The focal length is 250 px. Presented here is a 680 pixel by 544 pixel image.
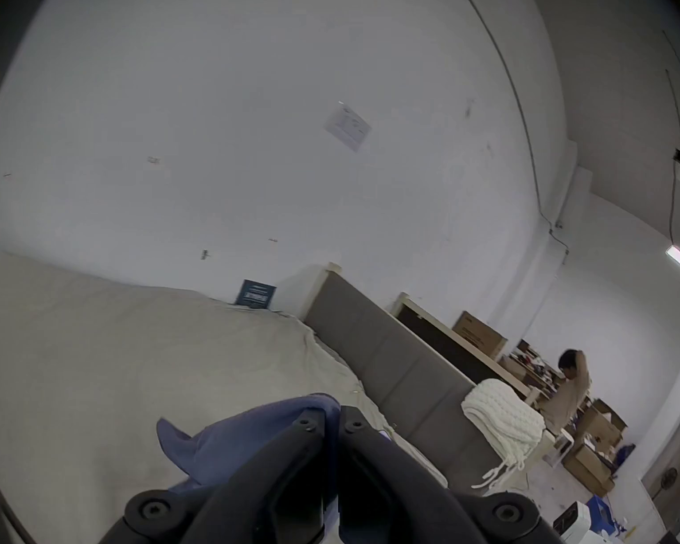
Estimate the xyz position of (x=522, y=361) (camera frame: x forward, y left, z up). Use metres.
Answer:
(4.103, -3.831, -1.743)

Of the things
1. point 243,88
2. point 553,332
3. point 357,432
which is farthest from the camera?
point 553,332

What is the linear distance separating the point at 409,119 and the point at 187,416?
1.617 m

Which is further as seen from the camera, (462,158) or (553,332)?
(553,332)

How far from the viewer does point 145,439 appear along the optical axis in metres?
0.312

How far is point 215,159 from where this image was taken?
825 millimetres

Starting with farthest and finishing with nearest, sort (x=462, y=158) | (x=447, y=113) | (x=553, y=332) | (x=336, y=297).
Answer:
(x=553, y=332) → (x=462, y=158) → (x=447, y=113) → (x=336, y=297)

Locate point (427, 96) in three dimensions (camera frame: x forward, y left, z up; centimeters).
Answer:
(122.9, -51.8, 106.7)

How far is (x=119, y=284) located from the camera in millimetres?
693

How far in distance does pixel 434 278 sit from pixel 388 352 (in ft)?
4.667

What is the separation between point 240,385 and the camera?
61.8 cm

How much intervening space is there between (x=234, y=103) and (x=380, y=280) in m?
1.329

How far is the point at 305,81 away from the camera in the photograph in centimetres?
86.8

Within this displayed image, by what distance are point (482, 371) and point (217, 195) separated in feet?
5.775

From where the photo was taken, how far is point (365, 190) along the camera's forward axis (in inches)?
50.99

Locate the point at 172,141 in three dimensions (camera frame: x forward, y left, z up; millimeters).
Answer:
(698, 592, 488)

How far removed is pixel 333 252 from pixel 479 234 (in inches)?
70.45

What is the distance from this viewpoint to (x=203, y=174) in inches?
32.38

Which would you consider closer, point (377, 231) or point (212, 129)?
point (212, 129)

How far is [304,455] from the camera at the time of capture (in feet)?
0.219

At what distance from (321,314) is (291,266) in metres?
0.282

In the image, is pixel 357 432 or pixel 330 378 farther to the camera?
pixel 330 378

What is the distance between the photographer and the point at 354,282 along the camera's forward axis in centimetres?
154.4
